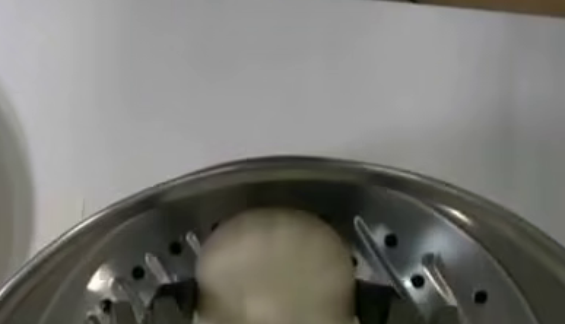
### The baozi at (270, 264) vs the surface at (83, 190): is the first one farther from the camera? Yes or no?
No.

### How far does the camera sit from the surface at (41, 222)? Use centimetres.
37.2 cm.

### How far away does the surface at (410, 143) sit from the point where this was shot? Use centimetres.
39.3 cm.

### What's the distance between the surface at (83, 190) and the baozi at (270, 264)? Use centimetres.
22.2 cm.

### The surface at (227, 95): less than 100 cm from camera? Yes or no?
Yes.

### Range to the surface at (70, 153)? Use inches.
14.7 in.

